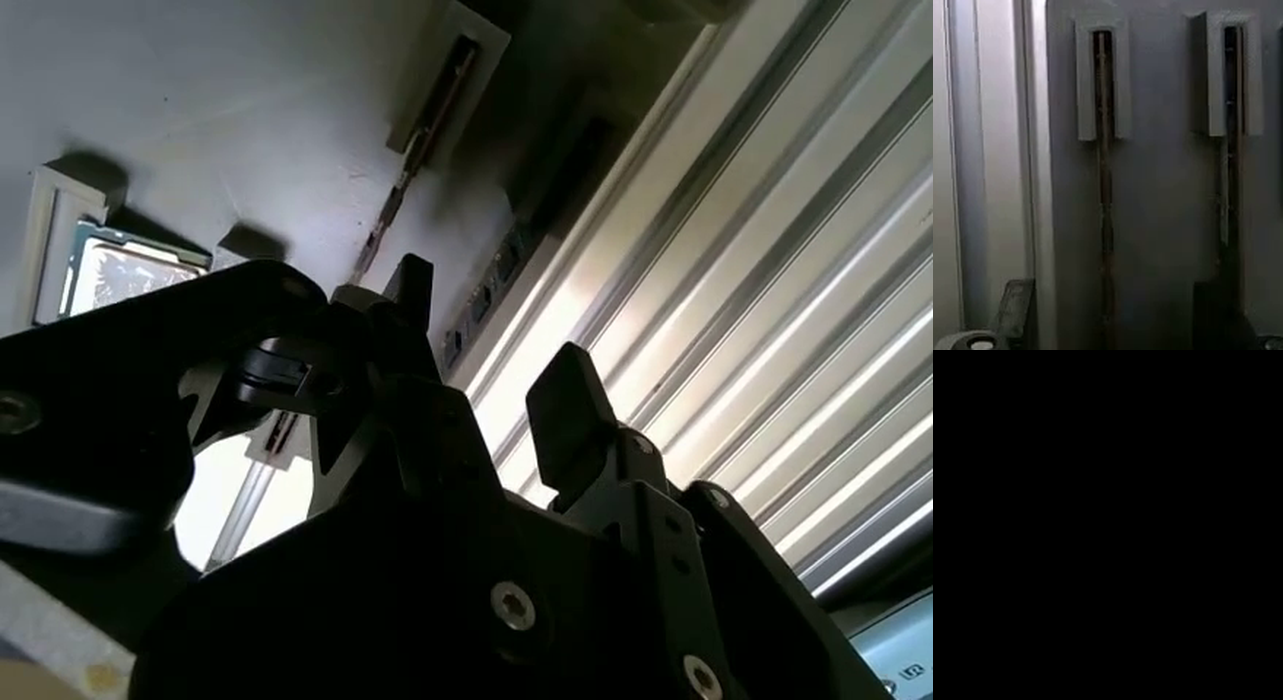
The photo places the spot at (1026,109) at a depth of 19.2 centimeters.
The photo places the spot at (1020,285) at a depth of 15.2 centimeters.
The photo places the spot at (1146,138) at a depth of 18.7 centimeters.
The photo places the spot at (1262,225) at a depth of 19.5 centimeters.
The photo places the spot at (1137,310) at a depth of 19.6 centimeters.
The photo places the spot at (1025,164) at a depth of 19.5 centimeters.
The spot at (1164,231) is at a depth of 19.3 centimeters.
